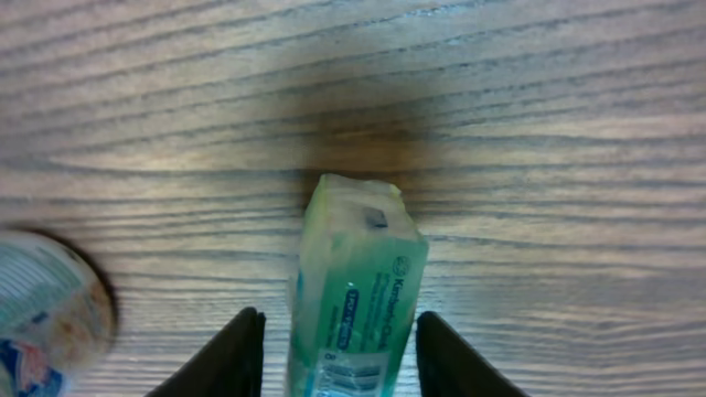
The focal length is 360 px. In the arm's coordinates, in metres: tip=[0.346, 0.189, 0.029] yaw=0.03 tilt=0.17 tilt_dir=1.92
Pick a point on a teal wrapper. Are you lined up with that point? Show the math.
Teal wrapper: pixel (364, 244)
Spot straight below the gripper: (349, 328)
Error right in the picture ≈ 0.004 m
Error up in the picture ≈ 0.029 m
Picture right, in the arm's axes = (cos(yaw), sin(yaw)) = (cos(0.03), sin(0.03)) = (1.000, 0.030)
Picture up, in the arm's axes = (-sin(yaw), cos(yaw)) = (-0.030, 1.000)
Move = error right × picture right + error up × picture up = 0.004 × (1.000, 0.030) + 0.029 × (-0.030, 1.000) = (0.003, 0.029) m
New position = tip + move = (0.346, 0.189) + (0.003, 0.029) = (0.349, 0.218) m
Length of the move = √(0.003² + 0.029²) = 0.029 m
Lined up (within 0.02 m)? 0.029 ≥ 0.02, so no
